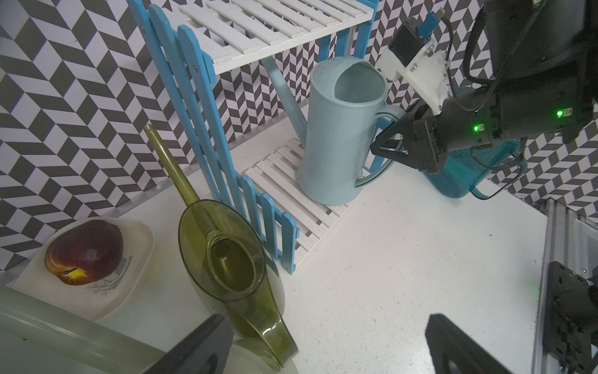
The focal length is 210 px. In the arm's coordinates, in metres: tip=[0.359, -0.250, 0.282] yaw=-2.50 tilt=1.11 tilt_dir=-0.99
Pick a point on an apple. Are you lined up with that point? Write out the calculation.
Apple: pixel (84, 253)
Where the gripper would land if lowered straight down: (293, 337)
Gap right in the image ~ -0.285 m
Gap up in the image ~ 0.093 m
Image right, in the arm's axes = (cos(yaw), sin(yaw)) = (cos(-2.50), sin(-2.50)) = (-0.801, -0.598)
Image up, in the arm's axes = (-sin(yaw), cos(yaw)) = (0.598, -0.801)
Move = gap right * image right + gap up * image up = -0.285 * (-0.801, -0.598) + 0.093 * (0.598, -0.801) = (0.284, 0.096) m
Target = tip + move = (0.359, -0.250) + (0.284, 0.096) = (0.643, -0.154) m
Length of the move = sqrt(0.284**2 + 0.096**2) = 0.300 m
Lined up (within 0.02 m)? 0.300 >= 0.02, so no
